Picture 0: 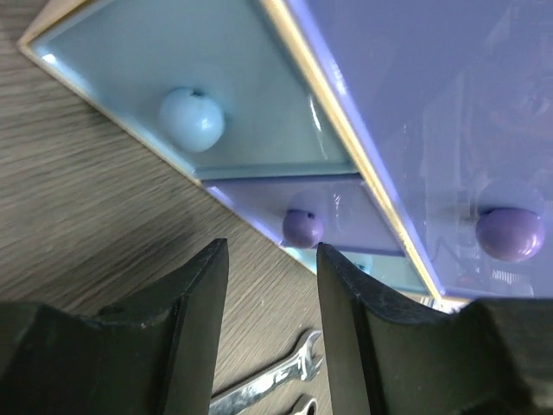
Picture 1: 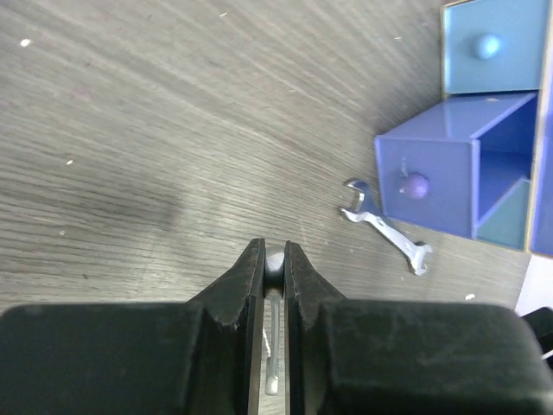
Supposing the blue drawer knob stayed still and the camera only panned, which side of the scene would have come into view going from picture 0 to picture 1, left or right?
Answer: left
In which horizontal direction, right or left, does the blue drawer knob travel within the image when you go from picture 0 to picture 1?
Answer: right
